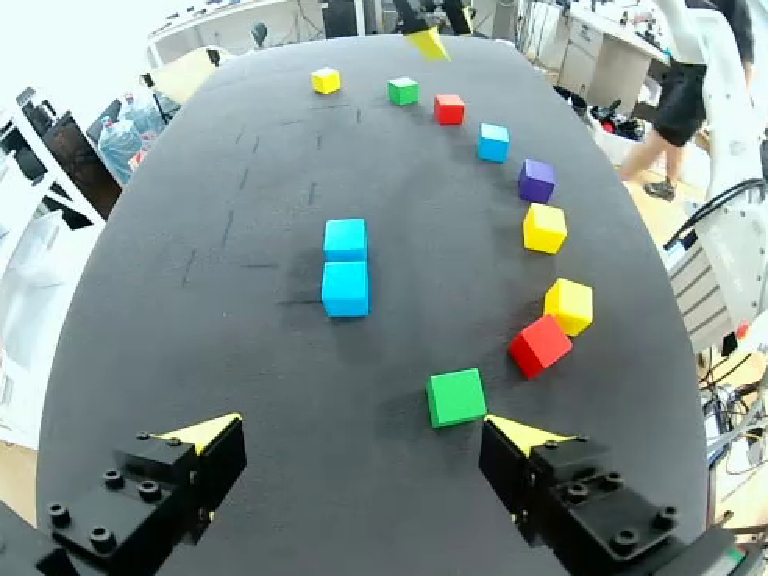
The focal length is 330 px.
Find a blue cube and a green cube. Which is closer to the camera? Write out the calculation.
Blue cube: pixel (344, 278), depth: about 23.0 cm
Green cube: pixel (456, 395), depth: about 18.5 cm
Depths: 18.5 < 23.0
Closer: green cube
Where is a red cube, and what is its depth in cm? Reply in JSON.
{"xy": [542, 341], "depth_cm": 19.4}
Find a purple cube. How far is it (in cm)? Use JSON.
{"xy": [536, 175], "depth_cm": 26.5}
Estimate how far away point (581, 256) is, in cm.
25.5
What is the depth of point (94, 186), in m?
1.319
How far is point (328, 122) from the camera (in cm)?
37.9
